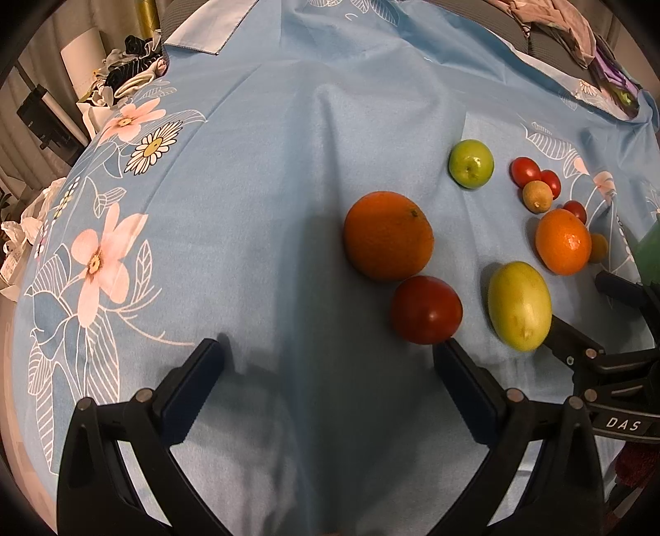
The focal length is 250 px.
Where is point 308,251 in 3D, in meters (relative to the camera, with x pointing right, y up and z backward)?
(-0.011, 0.009, -0.122)

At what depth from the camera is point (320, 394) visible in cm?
9.5

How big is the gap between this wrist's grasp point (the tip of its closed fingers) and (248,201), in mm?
90

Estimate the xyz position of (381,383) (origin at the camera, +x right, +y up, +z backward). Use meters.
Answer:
(0.022, -0.048, -0.098)

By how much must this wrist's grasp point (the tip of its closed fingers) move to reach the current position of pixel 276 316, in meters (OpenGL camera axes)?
(-0.024, 0.014, 0.019)

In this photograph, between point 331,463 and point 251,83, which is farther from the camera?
point 251,83

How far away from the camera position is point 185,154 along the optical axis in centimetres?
16.1

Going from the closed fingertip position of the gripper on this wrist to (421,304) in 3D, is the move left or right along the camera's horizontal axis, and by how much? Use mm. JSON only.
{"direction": "right", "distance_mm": 36}

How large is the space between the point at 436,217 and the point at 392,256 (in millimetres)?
62

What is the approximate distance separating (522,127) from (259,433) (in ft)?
0.999

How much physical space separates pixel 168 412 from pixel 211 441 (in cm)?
4.2

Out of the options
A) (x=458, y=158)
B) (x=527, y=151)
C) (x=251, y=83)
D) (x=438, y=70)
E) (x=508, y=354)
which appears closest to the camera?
(x=508, y=354)

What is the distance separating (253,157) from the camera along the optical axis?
0.517 feet

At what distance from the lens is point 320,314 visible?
110mm

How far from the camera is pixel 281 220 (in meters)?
0.135

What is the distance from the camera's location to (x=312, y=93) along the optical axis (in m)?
0.151

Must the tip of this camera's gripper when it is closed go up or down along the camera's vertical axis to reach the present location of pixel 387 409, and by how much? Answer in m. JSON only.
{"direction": "down", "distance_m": 0.024}

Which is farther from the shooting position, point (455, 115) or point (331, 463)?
point (455, 115)

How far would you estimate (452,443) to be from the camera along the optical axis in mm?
85

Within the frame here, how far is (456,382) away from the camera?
0.082 meters

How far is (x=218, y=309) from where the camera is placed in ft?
0.365

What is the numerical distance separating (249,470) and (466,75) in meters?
0.536

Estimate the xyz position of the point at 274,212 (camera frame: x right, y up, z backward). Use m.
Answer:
(-0.031, 0.032, -0.137)

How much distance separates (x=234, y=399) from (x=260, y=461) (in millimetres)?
30

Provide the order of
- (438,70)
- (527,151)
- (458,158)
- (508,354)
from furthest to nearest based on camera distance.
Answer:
(438,70), (527,151), (458,158), (508,354)

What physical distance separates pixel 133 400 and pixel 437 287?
12.1 cm

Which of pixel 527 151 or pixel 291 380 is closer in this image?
pixel 291 380
